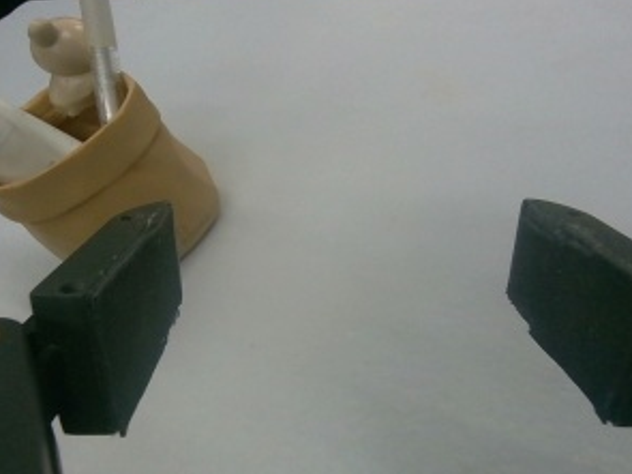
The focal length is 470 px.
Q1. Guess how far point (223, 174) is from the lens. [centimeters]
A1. 26.1

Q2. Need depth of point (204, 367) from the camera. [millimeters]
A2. 188

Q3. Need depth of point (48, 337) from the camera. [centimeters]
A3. 6.7

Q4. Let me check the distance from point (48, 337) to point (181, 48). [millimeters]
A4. 359

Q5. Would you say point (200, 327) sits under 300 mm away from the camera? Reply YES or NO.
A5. YES.

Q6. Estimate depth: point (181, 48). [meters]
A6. 0.377

